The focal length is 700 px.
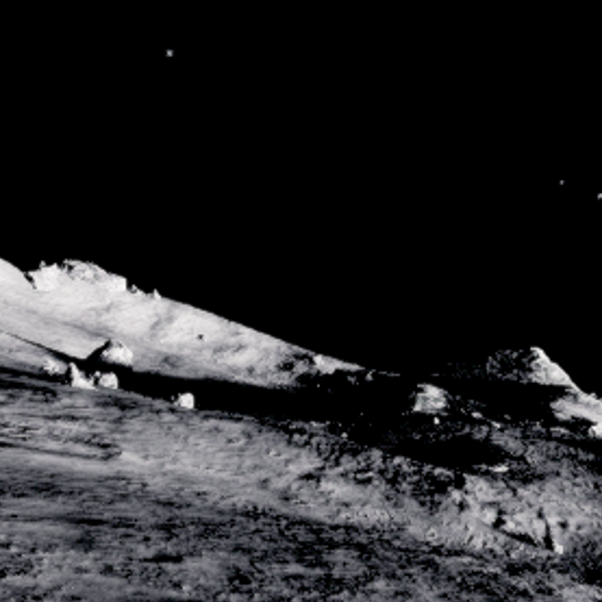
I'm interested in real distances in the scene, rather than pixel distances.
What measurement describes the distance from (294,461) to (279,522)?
11504 mm

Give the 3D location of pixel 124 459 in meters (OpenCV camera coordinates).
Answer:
(-5.55, 5.11, 21.24)

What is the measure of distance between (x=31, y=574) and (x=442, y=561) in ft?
39.9

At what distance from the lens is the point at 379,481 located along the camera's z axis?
28.5 m

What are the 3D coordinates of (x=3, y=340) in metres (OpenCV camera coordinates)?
(-31.23, 4.58, 71.92)

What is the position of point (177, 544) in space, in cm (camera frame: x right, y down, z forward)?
(-193, 383, 1034)

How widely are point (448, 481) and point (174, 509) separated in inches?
800

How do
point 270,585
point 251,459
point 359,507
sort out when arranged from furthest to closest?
1. point 251,459
2. point 359,507
3. point 270,585

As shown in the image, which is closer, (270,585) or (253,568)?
(270,585)

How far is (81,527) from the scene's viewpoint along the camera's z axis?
984 centimetres

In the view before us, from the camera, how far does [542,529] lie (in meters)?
27.2

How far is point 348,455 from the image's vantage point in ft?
105

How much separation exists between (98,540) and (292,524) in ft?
27.2

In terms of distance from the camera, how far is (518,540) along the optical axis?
25.3 meters

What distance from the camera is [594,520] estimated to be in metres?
30.1

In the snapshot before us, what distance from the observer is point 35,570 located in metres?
6.93

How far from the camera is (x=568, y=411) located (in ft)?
204

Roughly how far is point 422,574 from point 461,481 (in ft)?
66.0

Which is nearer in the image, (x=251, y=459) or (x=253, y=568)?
(x=253, y=568)

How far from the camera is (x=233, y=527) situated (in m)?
13.7

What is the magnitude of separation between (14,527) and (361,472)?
72.0 ft

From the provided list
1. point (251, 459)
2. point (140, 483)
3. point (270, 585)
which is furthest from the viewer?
point (251, 459)

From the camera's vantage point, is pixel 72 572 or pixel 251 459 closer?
pixel 72 572
